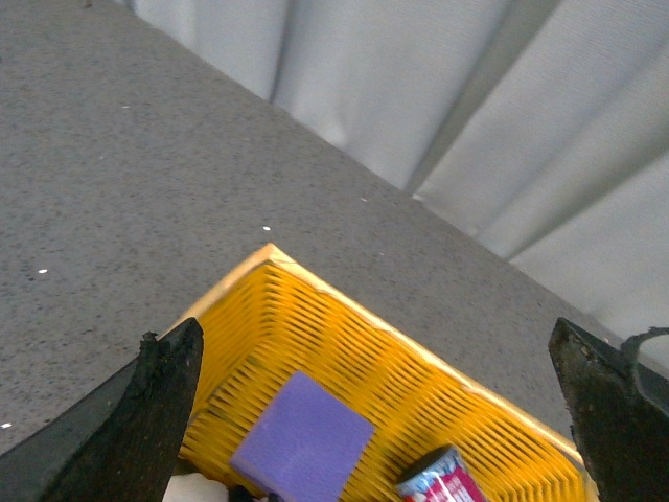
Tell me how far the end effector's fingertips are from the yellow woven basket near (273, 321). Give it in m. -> Approx. 0.226 meters
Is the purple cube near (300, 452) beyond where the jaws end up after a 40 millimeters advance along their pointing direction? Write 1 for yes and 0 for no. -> 1
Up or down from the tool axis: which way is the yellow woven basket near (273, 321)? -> Down
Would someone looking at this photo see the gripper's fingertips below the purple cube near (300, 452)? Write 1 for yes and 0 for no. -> 0
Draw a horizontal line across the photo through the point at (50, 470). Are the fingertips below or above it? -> Above
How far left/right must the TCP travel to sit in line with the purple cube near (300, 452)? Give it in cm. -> 2.8 centimeters left
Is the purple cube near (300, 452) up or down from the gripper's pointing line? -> Down
